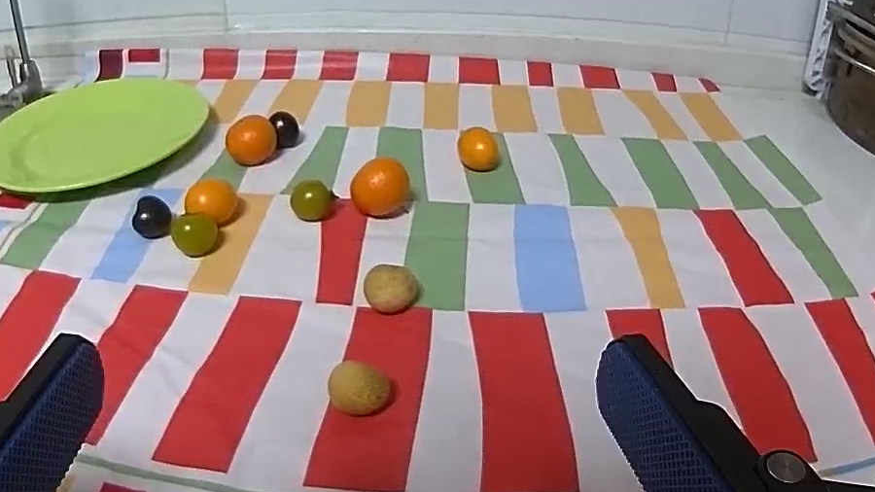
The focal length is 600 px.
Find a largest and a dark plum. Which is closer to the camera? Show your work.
Largest: pixel (379, 187), depth ≈ 39.1 cm
Dark plum: pixel (285, 128), depth ≈ 49.1 cm
Compare the depths: 39.1 < 49.1
Closer: largest
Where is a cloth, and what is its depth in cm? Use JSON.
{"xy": [538, 367], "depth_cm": 28.3}
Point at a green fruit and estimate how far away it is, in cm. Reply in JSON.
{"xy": [194, 235], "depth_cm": 36.6}
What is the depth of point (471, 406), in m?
0.26
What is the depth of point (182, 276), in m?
0.35
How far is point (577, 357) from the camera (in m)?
0.29
